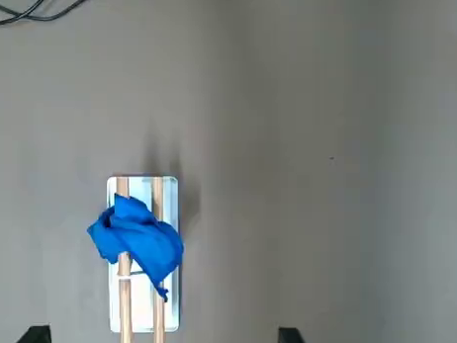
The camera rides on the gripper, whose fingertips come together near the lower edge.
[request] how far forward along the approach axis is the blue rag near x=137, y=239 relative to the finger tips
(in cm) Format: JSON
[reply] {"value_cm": 28.4}
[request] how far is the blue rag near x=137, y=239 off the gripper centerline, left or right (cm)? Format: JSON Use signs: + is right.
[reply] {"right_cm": -5.5}
